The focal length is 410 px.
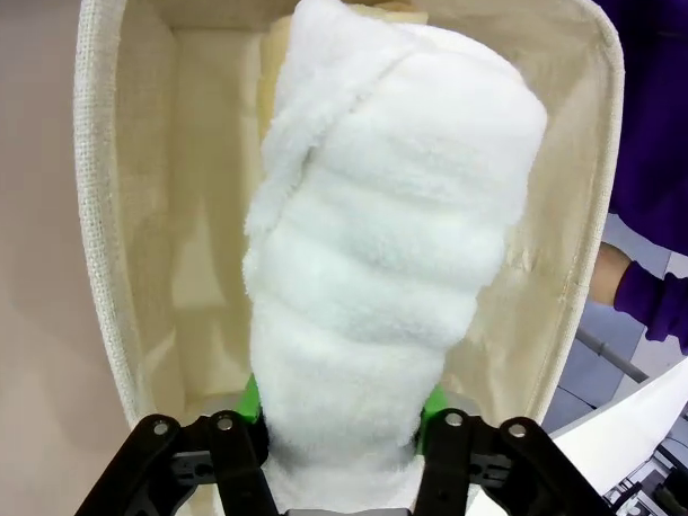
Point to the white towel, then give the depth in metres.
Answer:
(384, 274), 0.096 metres

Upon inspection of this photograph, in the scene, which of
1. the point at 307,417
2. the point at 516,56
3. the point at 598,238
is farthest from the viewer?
the point at 516,56

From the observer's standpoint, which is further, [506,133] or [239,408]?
[239,408]

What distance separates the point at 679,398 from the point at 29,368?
1.566 meters

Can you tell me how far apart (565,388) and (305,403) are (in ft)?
6.794

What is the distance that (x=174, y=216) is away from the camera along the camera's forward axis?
0.714 feet

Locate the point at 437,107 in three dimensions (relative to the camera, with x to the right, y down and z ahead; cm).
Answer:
(2.0, -3.3, 8.4)

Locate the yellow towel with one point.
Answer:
(274, 59)

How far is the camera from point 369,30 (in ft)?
0.293

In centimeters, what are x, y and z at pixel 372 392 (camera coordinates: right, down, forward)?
(0.8, 3.5, 10.4)

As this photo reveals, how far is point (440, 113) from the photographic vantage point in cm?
8.4

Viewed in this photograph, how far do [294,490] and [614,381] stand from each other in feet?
8.396

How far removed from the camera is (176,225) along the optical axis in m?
0.220

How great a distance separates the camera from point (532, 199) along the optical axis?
0.231m

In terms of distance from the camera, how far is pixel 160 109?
17.7 cm

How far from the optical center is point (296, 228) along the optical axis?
102 millimetres

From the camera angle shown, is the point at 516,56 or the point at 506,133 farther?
the point at 516,56

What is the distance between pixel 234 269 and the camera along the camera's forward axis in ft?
0.802

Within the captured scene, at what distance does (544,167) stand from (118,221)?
21.8cm
